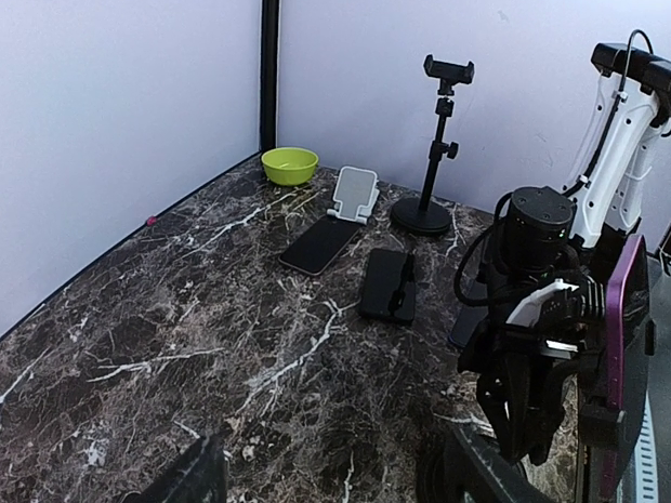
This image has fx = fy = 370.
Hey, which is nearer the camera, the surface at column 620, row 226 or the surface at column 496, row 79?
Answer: the surface at column 620, row 226
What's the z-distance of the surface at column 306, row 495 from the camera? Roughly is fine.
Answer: 28 centimeters
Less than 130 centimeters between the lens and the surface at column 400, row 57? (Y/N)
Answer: Y
